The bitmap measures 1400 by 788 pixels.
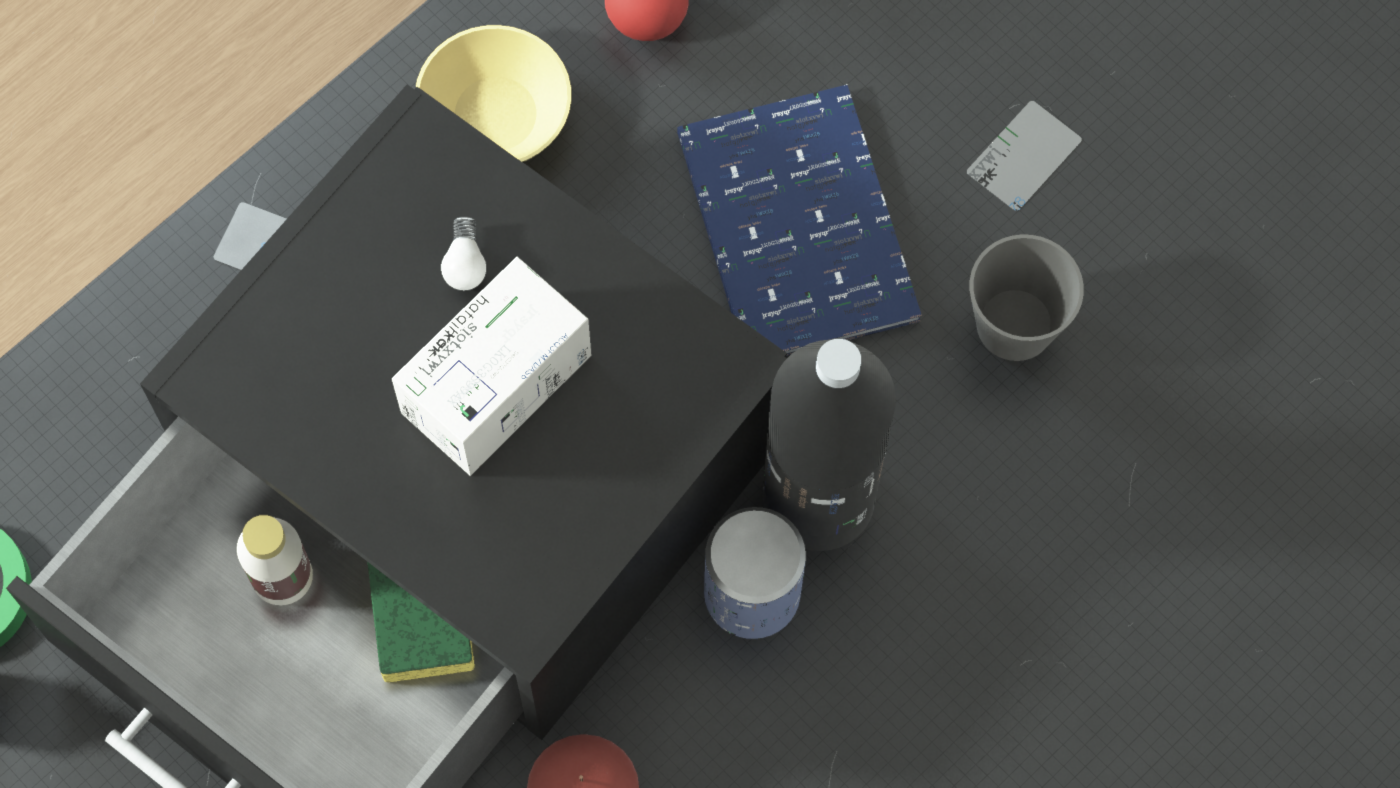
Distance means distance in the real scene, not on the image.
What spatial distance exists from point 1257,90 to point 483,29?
63.6 centimetres

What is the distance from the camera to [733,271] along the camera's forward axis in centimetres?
231.8

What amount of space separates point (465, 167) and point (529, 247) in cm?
8.1

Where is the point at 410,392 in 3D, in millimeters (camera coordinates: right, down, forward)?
(-202, -1, 2026)

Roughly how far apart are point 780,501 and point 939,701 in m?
0.20

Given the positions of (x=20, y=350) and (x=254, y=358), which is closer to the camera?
(x=254, y=358)

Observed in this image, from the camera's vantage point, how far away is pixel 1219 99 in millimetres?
2386

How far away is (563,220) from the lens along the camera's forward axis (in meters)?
2.15

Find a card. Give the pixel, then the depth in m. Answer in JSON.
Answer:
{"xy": [1024, 155], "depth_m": 2.367}

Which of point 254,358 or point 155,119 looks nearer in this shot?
point 254,358

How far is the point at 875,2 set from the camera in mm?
2413

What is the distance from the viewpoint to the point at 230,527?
2241 mm

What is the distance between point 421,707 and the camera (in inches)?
86.40

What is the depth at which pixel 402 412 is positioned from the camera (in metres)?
2.09

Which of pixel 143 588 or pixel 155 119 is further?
pixel 155 119

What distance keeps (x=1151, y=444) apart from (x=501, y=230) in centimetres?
54.4

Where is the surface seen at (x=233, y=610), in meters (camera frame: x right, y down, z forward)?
(-0.356, 0.165, 2.219)

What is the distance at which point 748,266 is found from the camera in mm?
2320

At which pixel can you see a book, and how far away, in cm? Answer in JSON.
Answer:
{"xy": [799, 221], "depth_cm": 233.3}
